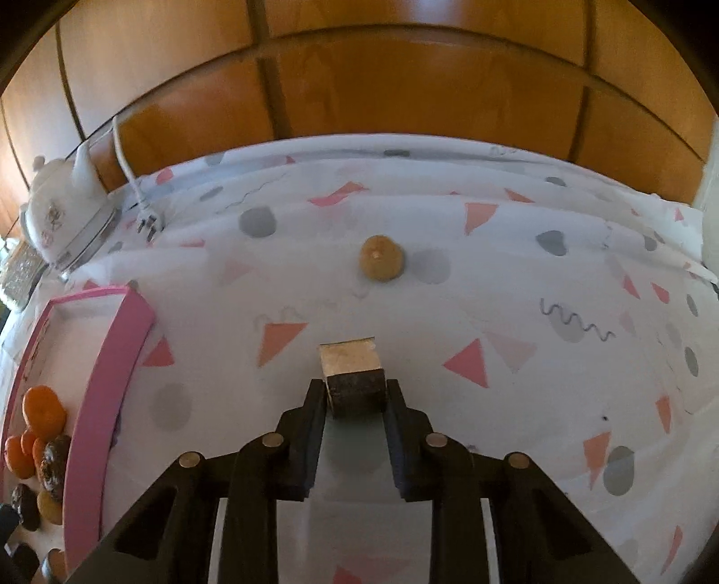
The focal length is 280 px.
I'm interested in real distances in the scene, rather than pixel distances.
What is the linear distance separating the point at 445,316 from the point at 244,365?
0.11 m

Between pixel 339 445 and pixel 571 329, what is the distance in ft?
0.50

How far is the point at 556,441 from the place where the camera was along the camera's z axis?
9.9cm

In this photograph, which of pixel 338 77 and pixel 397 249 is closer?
pixel 397 249

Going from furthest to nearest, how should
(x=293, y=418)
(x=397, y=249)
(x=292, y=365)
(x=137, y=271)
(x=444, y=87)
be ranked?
(x=444, y=87) > (x=137, y=271) > (x=397, y=249) > (x=292, y=365) > (x=293, y=418)

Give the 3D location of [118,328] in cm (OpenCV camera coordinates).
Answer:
(-14.3, 0.9, 12.2)

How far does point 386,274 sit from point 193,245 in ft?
0.50

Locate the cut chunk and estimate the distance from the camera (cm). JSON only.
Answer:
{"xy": [353, 375], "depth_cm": 10.4}

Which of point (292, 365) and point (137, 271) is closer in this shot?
point (292, 365)

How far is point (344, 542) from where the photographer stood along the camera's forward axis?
0.278ft

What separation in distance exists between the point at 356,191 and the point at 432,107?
14.6 cm

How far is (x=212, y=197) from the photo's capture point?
257 millimetres

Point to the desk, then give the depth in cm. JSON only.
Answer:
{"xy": [494, 287], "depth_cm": 15.8}

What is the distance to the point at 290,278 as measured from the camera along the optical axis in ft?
0.57

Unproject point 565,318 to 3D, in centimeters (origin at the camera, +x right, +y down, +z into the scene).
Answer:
(13.5, 0.3, 14.0)

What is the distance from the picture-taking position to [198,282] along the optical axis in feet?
0.58

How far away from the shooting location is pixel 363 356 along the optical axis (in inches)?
4.33

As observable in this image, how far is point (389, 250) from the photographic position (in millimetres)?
158

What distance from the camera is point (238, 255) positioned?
18.9 cm
